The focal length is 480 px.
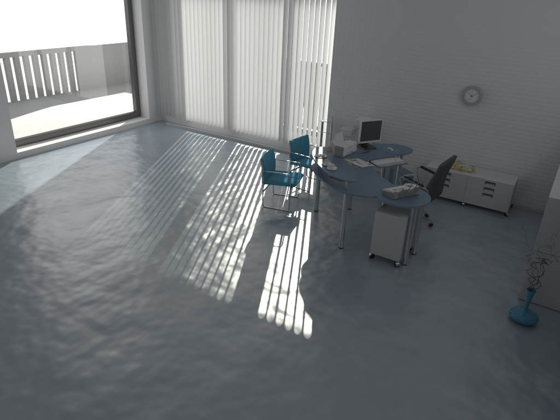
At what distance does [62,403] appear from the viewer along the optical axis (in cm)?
356

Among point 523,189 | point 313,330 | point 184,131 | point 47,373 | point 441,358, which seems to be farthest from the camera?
point 184,131

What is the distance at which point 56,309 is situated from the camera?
179 inches

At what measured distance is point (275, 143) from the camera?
30.7ft

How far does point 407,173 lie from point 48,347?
513 centimetres

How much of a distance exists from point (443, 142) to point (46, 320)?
19.3 ft

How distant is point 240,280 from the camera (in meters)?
5.12

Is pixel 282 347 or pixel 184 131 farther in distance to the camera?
pixel 184 131

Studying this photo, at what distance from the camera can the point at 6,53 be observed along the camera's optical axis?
311 inches

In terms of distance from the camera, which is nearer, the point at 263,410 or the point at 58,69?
the point at 263,410

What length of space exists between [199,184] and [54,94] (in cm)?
357

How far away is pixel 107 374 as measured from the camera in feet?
12.6

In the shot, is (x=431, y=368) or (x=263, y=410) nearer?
(x=263, y=410)

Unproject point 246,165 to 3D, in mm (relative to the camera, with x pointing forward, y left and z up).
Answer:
(8306, 567, 754)

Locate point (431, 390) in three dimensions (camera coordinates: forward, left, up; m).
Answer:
(3.82, -1.20, -1.42)

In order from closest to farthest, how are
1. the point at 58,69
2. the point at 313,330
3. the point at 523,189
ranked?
the point at 313,330 < the point at 523,189 < the point at 58,69

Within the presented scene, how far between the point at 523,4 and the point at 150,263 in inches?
224

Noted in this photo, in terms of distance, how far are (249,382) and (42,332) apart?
6.28ft

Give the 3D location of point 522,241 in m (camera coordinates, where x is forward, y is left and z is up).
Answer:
(6.16, -3.08, -0.41)

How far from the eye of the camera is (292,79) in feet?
28.1

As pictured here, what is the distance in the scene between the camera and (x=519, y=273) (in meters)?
5.47

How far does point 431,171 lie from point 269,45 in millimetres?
3867

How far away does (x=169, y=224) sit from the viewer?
622 centimetres
